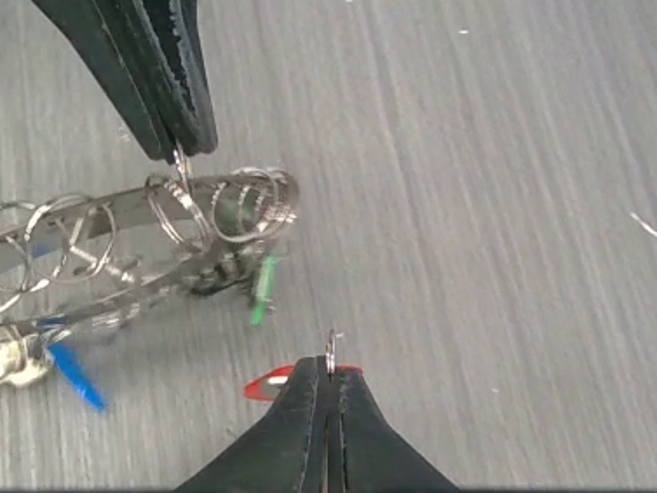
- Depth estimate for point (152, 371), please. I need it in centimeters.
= 30.8
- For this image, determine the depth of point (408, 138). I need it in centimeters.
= 38.4
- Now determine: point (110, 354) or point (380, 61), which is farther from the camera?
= point (380, 61)
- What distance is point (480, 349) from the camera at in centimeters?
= 34.7
